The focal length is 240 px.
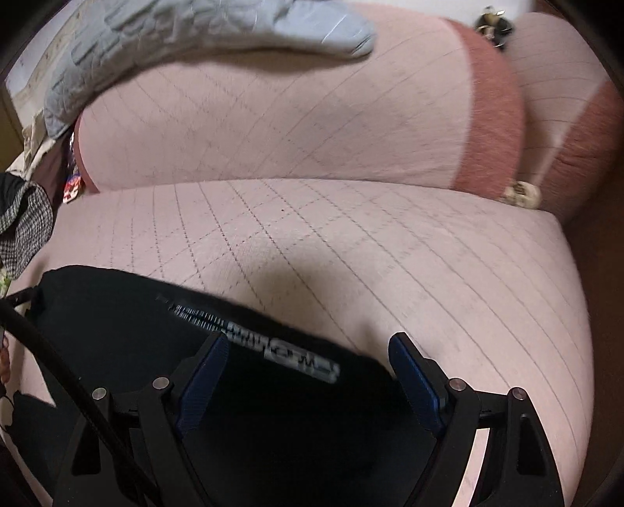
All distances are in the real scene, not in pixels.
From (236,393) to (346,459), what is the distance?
0.07m

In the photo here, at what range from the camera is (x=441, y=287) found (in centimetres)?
17.0

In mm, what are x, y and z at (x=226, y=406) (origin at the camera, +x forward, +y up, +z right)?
(121, -83, -49)

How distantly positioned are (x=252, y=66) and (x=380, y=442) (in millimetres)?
320

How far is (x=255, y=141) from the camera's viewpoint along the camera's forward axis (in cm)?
23.5

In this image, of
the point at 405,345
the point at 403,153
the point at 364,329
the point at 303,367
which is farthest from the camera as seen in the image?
the point at 403,153

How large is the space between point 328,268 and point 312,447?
0.13m

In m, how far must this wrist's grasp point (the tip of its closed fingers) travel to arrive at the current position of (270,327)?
0.04

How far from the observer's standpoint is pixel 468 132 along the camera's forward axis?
177 mm

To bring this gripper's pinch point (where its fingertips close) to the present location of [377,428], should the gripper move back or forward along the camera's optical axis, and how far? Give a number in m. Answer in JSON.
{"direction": "back", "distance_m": 0.020}

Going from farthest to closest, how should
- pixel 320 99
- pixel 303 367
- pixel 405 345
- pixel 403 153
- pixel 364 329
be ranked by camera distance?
pixel 403 153 → pixel 320 99 → pixel 364 329 → pixel 303 367 → pixel 405 345

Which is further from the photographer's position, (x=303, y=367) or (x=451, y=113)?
(x=451, y=113)

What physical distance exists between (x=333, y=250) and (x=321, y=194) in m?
0.07

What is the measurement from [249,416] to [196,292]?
107 mm

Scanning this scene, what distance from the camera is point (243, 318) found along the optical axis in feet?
0.53

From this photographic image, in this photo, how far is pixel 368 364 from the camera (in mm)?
137

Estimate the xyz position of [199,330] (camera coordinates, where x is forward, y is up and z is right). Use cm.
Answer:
(15.5, -4.4, -7.8)

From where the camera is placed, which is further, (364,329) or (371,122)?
(371,122)

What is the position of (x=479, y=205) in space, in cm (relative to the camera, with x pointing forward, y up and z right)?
(21.6, 7.1, 19.5)

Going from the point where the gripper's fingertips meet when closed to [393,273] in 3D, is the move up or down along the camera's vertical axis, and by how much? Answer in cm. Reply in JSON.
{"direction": "up", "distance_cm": 3.3}

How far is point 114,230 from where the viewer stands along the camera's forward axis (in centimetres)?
24.8

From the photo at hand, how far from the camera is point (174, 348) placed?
145 mm

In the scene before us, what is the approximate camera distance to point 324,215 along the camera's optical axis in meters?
0.22

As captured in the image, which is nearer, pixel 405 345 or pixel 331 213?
pixel 405 345

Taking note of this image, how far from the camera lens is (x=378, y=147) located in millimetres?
216

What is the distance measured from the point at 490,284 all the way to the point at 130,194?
488mm

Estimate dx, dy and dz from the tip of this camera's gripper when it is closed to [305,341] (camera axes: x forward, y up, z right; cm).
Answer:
(2.1, -1.1, -0.3)
